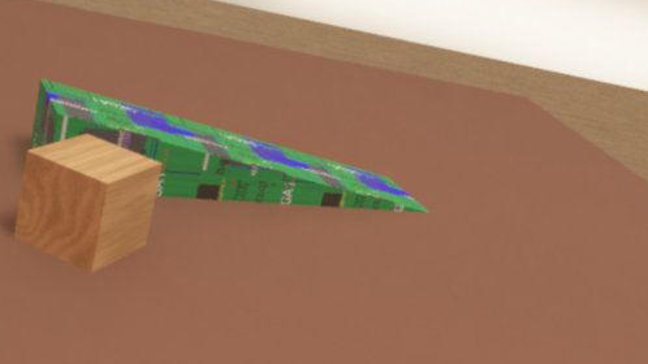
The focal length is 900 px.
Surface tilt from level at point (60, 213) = 90°
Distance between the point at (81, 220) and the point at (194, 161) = 87mm
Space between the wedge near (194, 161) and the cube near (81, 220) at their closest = 22mm
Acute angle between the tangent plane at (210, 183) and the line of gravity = 0°
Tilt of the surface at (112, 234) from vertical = 0°
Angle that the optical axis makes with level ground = 19°
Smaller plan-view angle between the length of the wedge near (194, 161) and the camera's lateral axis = 25°
